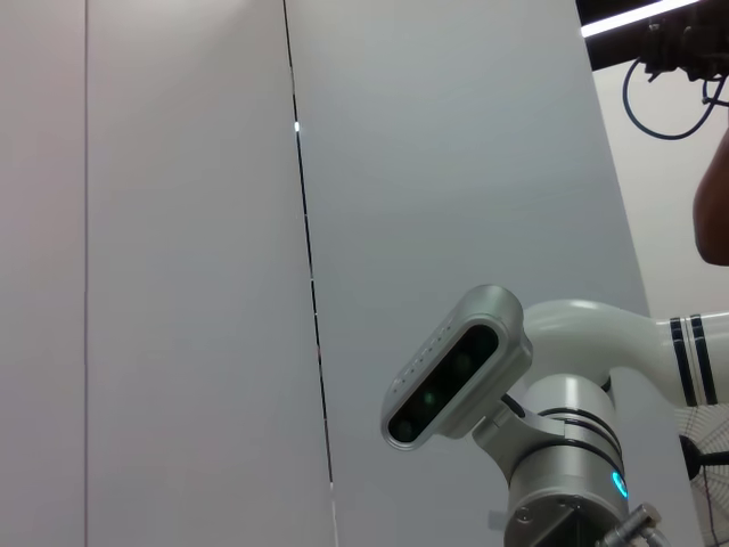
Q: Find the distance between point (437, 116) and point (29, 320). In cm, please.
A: 59.4 centimeters.
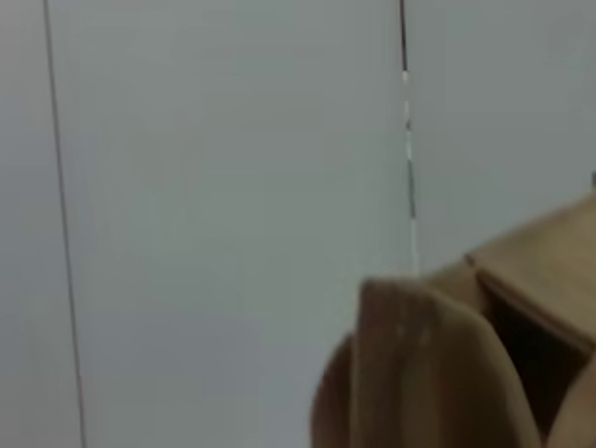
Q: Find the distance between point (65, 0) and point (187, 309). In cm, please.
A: 21.1 centimeters.
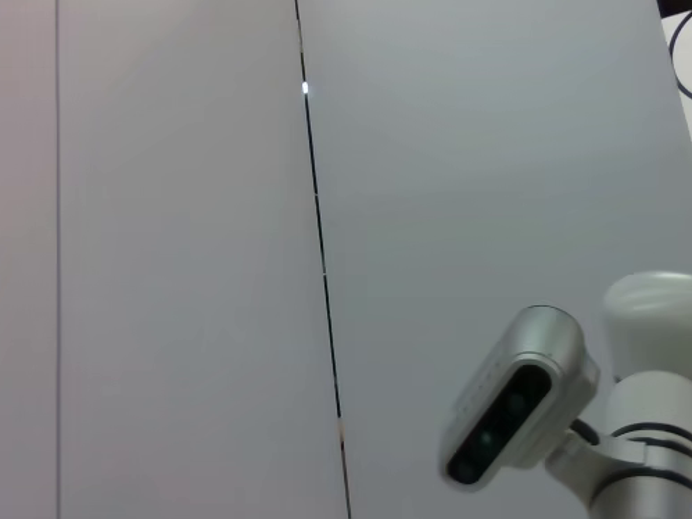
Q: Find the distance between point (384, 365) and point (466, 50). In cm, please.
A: 36.3 centimeters.
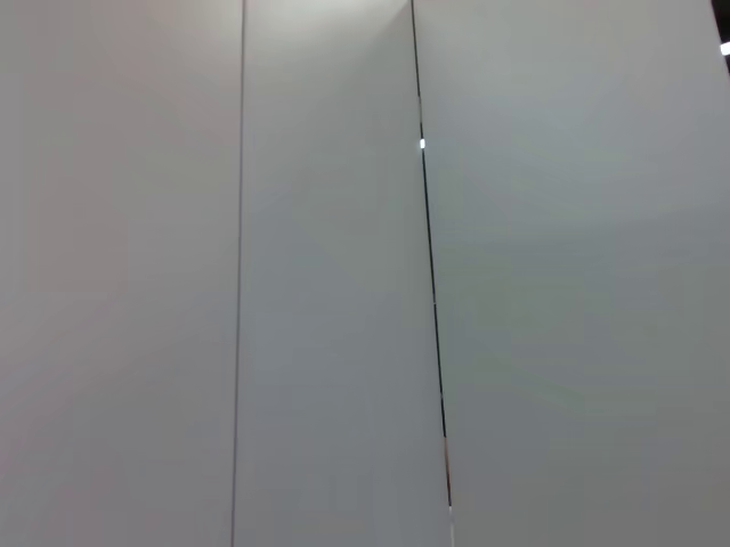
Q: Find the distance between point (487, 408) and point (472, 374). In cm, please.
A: 4.8 centimeters.
